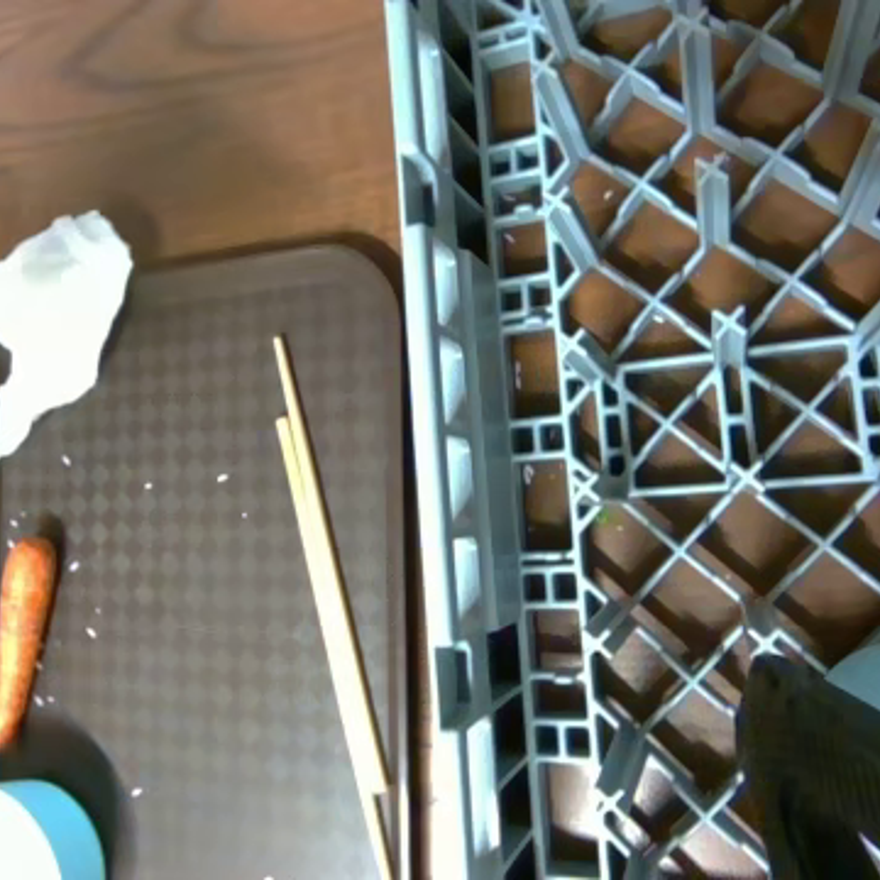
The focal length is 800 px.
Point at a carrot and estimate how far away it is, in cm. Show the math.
Pixel: (35, 561)
Edges: (7, 743), (33, 539)
Apparent span = √((33 − 7)² + (743 − 539)²) = 206 px
Physical span ≈ 13.1 cm
Depth = focal length × physical span ÷ apparent span = 800 × 13.1 ÷ 206 = 50.9 cm
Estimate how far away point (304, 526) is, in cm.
42.1
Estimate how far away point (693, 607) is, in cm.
34.1
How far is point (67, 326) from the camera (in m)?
0.474
